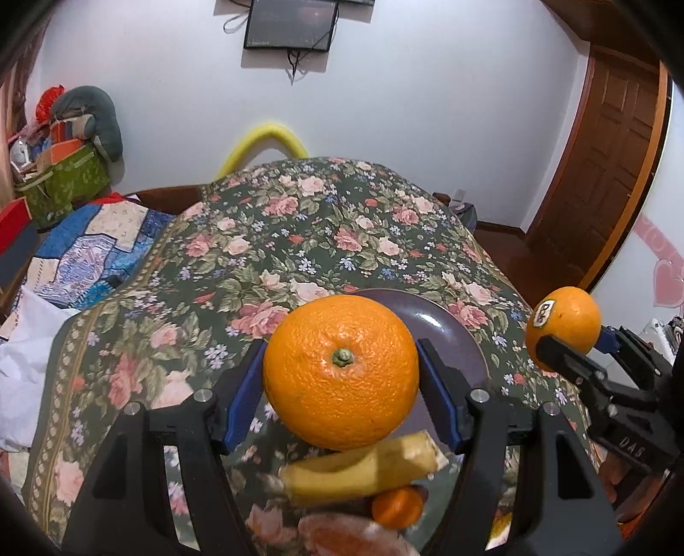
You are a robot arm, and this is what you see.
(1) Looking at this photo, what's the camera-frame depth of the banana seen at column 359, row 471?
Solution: It's 13.1 cm away.
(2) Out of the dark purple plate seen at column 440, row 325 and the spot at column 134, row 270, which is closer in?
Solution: The dark purple plate seen at column 440, row 325 is nearer.
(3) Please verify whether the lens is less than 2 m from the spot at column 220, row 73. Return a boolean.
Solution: True
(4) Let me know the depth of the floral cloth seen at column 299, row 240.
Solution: Looks like 40.4 cm.
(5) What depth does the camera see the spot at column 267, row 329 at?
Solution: About 25.7 cm from the camera.
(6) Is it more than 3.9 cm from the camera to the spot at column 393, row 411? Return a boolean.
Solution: True
